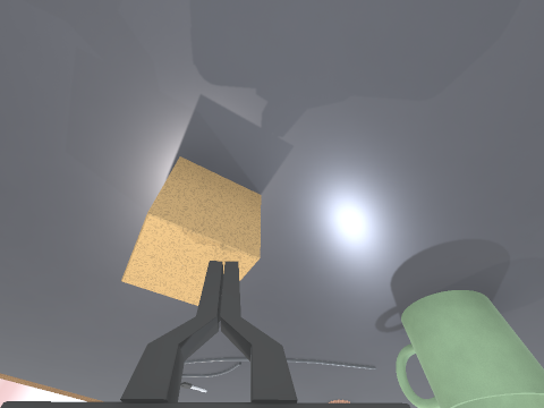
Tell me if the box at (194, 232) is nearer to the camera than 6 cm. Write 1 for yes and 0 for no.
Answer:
0
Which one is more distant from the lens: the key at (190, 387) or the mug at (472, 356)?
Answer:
key
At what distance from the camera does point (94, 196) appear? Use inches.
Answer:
7.5
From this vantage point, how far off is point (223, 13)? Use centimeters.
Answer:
12.7
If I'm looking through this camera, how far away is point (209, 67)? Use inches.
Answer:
5.5
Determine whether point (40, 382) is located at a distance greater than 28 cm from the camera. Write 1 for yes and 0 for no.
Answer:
1
